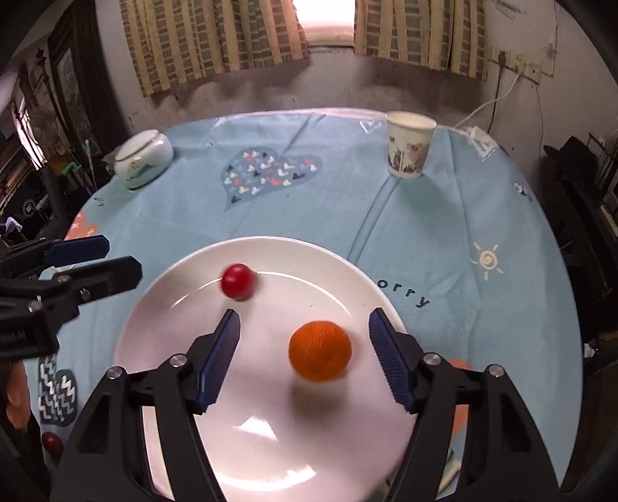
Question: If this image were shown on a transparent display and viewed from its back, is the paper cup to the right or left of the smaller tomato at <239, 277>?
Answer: Left.

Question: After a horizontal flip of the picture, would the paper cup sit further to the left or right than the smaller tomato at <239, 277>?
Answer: Left.

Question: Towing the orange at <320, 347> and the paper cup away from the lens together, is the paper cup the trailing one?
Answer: No.

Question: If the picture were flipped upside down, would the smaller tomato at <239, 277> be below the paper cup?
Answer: No.

